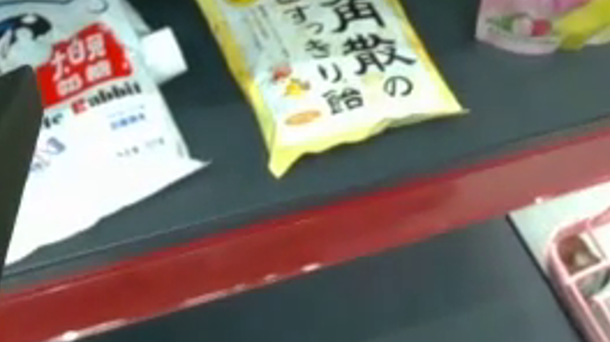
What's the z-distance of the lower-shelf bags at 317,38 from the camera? About 493 millimetres.
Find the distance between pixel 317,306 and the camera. About 835 millimetres.
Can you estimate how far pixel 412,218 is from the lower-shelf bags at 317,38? About 131 millimetres.
